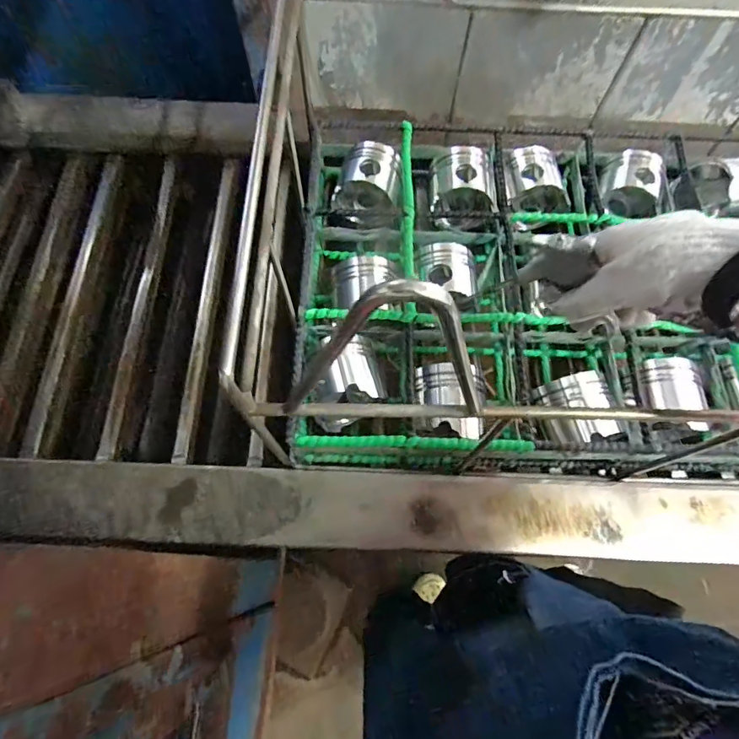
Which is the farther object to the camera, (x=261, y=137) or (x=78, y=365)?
(x=78, y=365)

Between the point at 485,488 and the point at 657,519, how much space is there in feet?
0.644

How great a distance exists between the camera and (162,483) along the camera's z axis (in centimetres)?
55.5

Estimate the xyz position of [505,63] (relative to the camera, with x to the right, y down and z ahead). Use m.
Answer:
(0.350, -0.786, 1.229)

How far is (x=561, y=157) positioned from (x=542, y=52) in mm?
655

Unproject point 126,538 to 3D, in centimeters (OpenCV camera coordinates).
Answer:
(-26.7, 18.7, 52.7)

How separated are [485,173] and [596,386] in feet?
1.107

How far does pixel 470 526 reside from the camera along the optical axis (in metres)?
0.551

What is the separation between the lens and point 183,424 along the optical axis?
62.5 centimetres

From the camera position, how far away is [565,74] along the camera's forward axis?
1235 mm

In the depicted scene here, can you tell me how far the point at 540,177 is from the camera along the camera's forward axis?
662 millimetres

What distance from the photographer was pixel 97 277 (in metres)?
0.730

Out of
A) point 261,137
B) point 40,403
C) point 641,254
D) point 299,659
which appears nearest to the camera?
point 641,254

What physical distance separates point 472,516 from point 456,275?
0.298 metres

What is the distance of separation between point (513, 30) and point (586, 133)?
2.207 ft

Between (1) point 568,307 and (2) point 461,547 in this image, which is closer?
(1) point 568,307

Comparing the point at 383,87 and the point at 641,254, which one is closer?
the point at 641,254

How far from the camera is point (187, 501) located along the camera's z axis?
21.73 inches

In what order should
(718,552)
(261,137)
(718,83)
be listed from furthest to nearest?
(718,83) → (718,552) → (261,137)

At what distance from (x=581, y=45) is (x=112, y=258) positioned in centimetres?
116.4

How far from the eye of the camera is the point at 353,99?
52.15 inches

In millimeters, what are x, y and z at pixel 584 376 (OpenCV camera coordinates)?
(257, 9, 573)

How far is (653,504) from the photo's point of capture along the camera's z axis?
557mm
